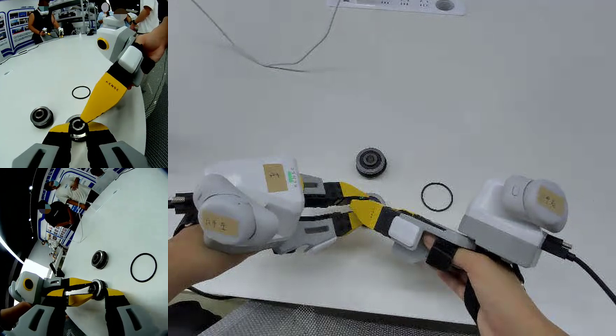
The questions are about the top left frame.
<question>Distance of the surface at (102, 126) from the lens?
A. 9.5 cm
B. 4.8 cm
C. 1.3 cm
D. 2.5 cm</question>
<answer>A</answer>
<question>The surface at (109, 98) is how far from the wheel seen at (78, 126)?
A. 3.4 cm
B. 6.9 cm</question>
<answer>B</answer>
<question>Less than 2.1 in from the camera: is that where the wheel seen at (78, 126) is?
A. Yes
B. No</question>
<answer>B</answer>
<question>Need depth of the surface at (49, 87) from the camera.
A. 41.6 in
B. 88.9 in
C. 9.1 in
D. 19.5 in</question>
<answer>C</answer>
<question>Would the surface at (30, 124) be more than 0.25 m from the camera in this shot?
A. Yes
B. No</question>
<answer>B</answer>
